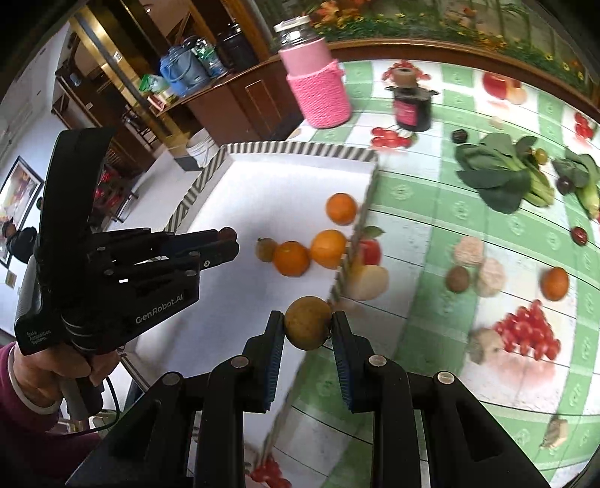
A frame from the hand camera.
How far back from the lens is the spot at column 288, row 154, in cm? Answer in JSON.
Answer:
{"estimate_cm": 27.1}
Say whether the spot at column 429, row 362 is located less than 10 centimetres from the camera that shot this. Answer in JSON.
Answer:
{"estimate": false}
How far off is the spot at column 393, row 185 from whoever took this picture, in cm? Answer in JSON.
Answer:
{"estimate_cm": 23.4}
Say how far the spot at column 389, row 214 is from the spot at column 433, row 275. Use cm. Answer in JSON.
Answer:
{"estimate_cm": 7.6}
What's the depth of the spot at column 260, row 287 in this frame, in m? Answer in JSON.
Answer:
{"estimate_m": 0.221}
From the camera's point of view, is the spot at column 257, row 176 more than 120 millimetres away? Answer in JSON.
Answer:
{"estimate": true}
